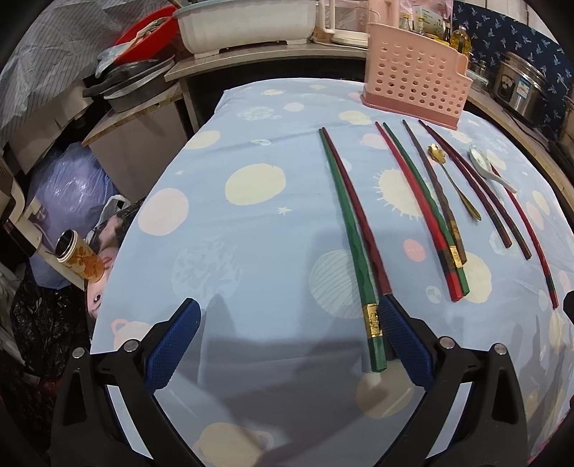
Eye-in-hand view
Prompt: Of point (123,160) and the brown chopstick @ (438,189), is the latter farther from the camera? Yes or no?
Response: no

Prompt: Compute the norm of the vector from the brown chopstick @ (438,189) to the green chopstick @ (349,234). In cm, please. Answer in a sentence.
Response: The segment joining the brown chopstick @ (438,189) and the green chopstick @ (349,234) has a length of 11.3 centimeters.

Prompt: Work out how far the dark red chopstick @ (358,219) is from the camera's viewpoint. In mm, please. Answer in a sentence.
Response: Looking through the camera, the dark red chopstick @ (358,219) is about 157 millimeters away.

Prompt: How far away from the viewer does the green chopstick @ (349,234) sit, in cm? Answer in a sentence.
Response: Along the camera's viewing axis, the green chopstick @ (349,234) is 15.1 centimeters out.

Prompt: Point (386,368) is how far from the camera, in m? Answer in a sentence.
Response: In this image, the depth of point (386,368) is roughly 0.097 meters.

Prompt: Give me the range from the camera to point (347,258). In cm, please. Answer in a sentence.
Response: Point (347,258) lies at roughly 14.1 centimeters from the camera.

